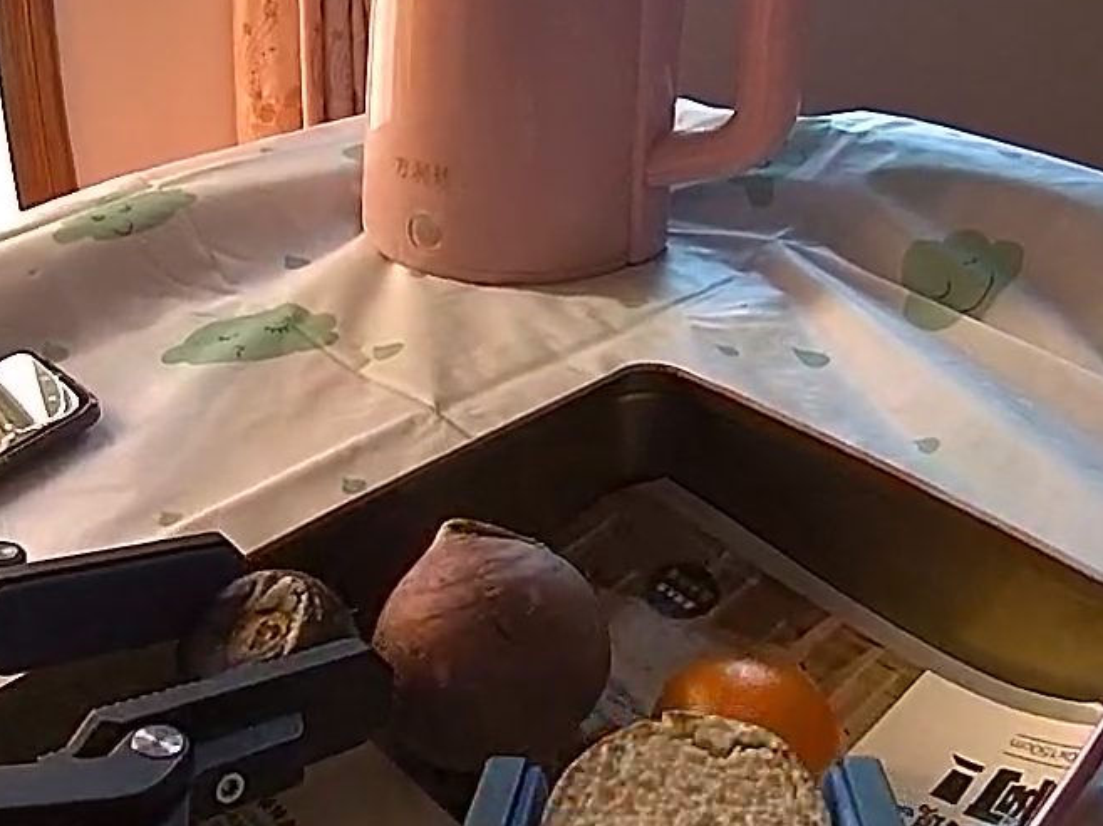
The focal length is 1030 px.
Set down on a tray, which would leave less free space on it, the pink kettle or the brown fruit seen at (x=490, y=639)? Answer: The pink kettle.
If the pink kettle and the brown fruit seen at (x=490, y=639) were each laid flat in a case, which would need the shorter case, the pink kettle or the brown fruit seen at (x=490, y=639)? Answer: The brown fruit.
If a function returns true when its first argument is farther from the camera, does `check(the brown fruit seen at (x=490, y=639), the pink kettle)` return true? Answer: No.
